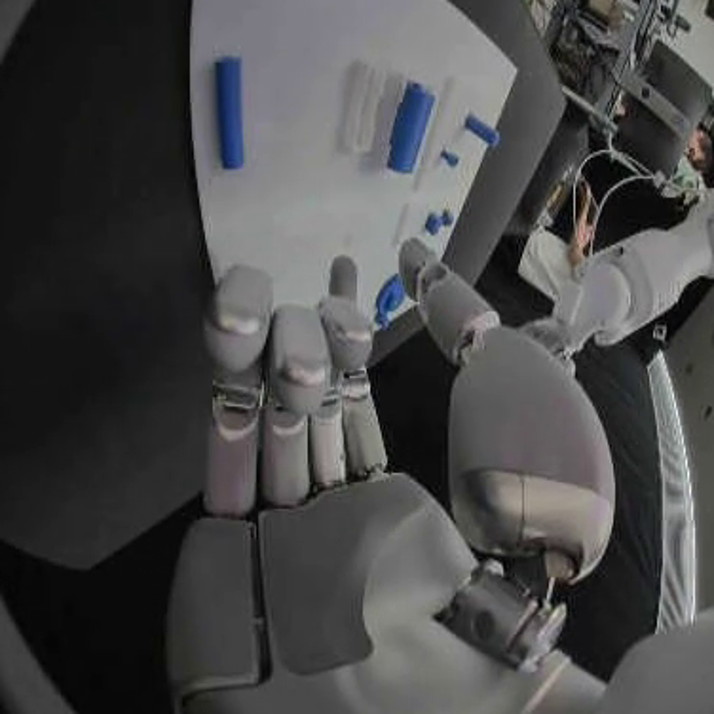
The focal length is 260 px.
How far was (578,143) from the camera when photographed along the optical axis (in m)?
0.800

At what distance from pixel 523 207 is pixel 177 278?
58.61 inches

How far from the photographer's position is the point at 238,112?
102 mm

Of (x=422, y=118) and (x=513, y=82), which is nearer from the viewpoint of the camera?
(x=422, y=118)

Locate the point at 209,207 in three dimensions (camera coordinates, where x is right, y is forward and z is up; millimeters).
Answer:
(-96, 137, 73)

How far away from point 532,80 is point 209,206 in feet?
1.572

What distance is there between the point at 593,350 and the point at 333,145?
2.332 metres

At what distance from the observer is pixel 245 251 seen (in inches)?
6.91

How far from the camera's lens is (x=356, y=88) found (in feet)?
0.456

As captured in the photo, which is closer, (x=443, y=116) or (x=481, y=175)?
(x=443, y=116)

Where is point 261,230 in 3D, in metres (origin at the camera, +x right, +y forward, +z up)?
(-0.072, 0.173, 0.073)

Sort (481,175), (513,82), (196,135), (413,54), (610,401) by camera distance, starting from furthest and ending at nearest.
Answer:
(610,401) > (481,175) > (513,82) > (413,54) > (196,135)

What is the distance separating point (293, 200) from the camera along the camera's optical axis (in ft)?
0.571

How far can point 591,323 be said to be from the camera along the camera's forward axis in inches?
9.08

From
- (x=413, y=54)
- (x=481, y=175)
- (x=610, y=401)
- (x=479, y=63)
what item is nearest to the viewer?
(x=413, y=54)

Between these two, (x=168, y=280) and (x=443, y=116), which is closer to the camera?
(x=168, y=280)

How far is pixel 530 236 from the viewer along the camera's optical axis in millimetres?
1261

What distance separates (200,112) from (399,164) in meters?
0.149

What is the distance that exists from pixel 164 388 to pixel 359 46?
0.899 feet

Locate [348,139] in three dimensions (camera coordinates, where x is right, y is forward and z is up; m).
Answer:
(-0.010, 0.166, 0.132)

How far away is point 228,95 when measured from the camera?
94 mm

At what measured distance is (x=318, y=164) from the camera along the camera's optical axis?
166mm

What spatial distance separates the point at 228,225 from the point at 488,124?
33.7cm
